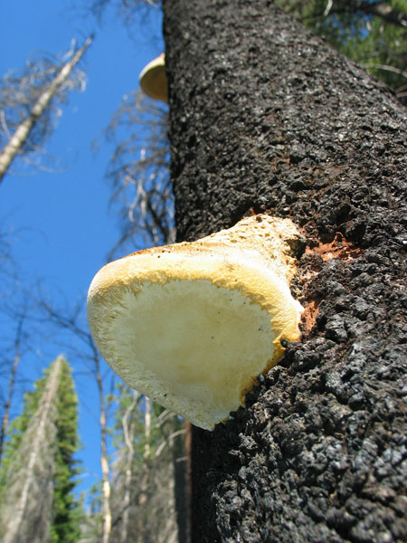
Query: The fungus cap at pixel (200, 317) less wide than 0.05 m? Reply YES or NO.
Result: NO
